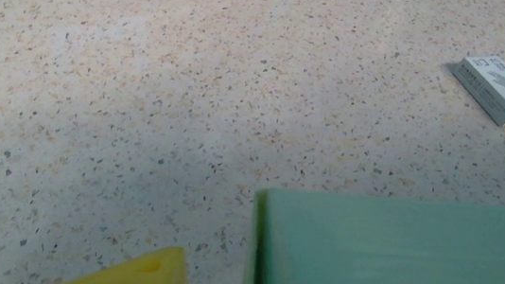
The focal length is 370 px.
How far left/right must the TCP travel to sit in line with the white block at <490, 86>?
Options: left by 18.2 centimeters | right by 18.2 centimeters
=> right by 18.2 centimeters
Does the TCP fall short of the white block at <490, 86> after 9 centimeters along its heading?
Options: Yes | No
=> Yes
